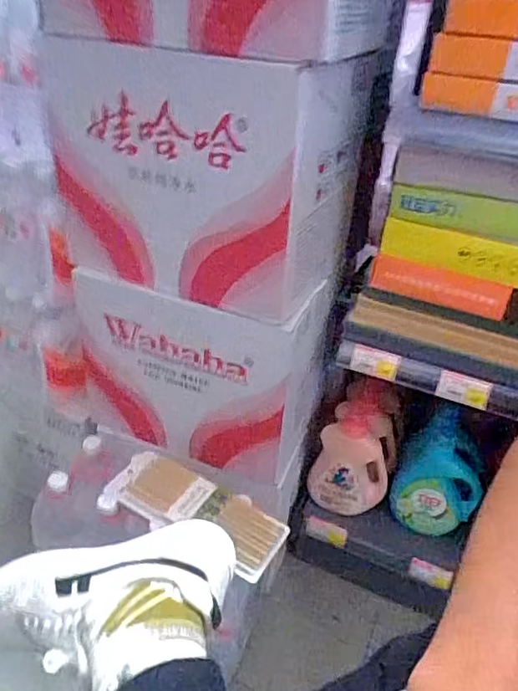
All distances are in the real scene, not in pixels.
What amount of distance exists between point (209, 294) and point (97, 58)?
1.086 ft

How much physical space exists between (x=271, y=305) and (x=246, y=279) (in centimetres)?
5.6

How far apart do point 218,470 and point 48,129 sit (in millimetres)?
583

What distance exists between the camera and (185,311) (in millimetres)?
784

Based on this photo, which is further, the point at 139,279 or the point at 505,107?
the point at 139,279

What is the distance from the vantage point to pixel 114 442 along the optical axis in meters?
0.979

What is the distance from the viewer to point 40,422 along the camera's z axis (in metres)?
1.034

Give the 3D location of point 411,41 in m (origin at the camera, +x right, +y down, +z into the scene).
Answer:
(0.265, -0.528, 0.936)

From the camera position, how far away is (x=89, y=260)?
31.66 inches

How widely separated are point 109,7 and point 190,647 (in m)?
0.658

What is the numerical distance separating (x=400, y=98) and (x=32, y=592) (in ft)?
3.506

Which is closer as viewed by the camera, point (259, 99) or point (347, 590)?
point (259, 99)

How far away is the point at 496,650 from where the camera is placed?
0.926ft

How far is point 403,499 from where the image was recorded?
3.299ft

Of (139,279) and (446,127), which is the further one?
(139,279)

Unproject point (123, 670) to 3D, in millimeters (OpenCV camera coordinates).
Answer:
(-103, 246, 408)

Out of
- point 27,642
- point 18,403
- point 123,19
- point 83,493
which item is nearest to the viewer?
point 27,642

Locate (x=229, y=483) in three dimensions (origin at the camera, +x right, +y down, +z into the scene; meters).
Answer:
(-0.051, 0.238, 0.927)

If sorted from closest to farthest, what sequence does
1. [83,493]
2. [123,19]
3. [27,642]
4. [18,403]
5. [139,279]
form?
[27,642] < [123,19] < [139,279] < [83,493] < [18,403]

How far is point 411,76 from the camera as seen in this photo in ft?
3.417

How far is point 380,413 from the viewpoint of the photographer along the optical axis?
102.3 centimetres

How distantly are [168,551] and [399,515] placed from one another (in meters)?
0.620

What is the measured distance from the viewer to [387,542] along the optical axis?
3.368 ft
